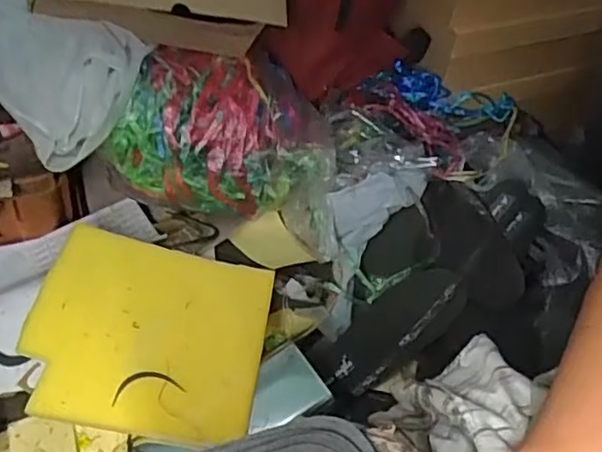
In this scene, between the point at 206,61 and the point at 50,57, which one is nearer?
the point at 50,57

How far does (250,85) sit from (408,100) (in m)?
0.260

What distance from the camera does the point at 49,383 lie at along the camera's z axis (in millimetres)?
698

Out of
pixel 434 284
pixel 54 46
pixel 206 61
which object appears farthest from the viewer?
pixel 434 284

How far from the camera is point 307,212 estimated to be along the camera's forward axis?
0.852 metres

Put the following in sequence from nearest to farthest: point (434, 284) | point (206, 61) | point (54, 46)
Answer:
point (54, 46), point (206, 61), point (434, 284)

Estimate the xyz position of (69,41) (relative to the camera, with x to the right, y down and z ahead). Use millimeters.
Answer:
(-255, -204, 683)

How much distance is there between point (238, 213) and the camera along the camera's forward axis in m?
0.826

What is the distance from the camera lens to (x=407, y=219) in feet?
3.009

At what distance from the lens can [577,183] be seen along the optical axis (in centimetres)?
93.4

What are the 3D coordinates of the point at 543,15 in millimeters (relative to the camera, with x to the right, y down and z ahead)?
(334, -290, 860)

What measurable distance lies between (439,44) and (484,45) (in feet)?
0.205

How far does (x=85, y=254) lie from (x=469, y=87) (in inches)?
23.43

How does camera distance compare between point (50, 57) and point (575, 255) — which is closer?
point (50, 57)

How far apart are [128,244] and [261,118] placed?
0.765 feet

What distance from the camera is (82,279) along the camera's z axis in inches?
29.79

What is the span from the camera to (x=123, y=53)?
28.00 inches

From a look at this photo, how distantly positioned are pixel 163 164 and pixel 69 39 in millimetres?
176

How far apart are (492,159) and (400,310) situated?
288mm

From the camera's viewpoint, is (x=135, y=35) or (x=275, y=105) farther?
(x=275, y=105)

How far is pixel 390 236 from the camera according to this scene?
90.6cm

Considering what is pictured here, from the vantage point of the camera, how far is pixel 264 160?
0.789 meters

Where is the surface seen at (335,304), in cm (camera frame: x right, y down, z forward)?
(4.9, 11.1, 87.3)
